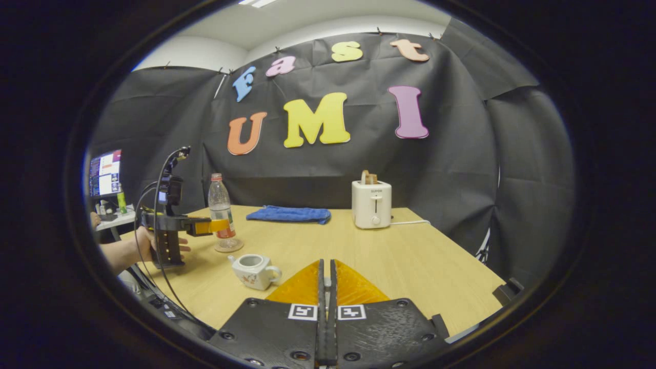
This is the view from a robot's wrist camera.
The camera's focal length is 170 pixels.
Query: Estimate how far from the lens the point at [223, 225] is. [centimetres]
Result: 33.1 centimetres
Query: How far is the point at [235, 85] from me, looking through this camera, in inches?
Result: 35.9 inches
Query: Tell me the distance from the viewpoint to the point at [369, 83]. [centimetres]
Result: 64.8 centimetres
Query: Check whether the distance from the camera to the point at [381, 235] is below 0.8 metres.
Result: yes
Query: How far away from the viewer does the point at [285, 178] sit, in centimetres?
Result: 81.5 centimetres
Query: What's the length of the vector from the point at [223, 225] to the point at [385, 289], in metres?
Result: 0.385 metres
